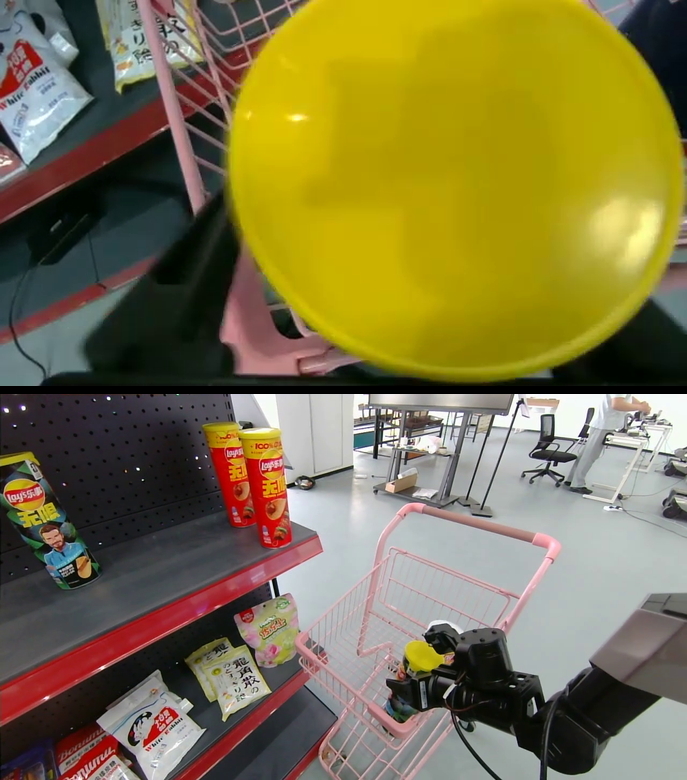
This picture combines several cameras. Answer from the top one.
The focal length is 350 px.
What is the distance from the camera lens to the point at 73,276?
36.83 inches

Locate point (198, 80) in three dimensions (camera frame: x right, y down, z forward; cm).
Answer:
(-17.2, -14.6, 43.4)

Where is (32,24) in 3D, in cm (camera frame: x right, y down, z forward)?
(-40.0, -22.9, 46.2)

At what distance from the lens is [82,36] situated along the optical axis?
1.601 ft

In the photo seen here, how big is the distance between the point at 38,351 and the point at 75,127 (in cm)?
93.6

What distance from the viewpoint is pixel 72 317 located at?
39.72 inches

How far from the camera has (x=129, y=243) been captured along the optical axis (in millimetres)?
897

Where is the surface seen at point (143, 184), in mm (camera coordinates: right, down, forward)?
(-493, -35, 896)

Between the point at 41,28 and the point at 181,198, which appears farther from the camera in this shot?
the point at 181,198

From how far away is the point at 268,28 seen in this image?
384mm

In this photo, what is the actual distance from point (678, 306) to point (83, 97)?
102.5 cm

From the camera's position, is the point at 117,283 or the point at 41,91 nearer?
the point at 41,91

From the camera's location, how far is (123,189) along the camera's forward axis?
915 mm

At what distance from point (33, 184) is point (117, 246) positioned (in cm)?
43.9

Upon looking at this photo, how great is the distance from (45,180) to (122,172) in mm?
437

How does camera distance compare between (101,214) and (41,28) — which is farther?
(101,214)

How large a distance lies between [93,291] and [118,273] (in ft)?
0.370

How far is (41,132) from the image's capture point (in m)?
0.473

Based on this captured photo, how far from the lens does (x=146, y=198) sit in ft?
2.928

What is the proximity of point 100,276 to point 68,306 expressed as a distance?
0.159 m

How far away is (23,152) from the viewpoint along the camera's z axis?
1.588 feet
